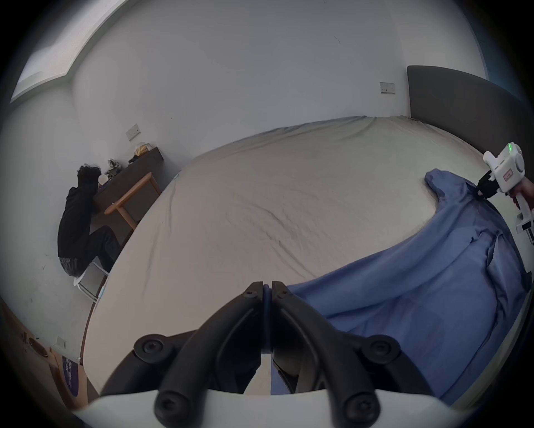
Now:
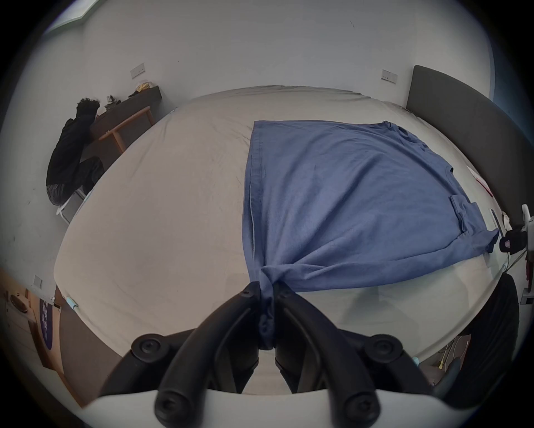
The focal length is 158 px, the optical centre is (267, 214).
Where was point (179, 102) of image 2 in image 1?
[182, 163]
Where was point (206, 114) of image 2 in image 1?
[212, 187]
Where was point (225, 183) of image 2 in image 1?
hidden
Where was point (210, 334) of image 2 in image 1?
on the gripper
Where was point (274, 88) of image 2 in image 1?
[278, 134]
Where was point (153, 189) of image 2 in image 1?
[174, 324]
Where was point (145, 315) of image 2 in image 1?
out of view
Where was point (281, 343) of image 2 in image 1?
on the gripper
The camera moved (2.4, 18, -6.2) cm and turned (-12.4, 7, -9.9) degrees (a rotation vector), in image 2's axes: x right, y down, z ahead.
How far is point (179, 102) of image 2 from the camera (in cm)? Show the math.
Same point in image 1: (182, 163)
Lens distortion: too large to triangulate
Depth by eye ≈ 102.7 cm
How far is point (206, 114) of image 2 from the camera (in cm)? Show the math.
Same point in image 1: (212, 187)
Lens distortion: too large to triangulate
Depth by eye ≈ 58.1 cm
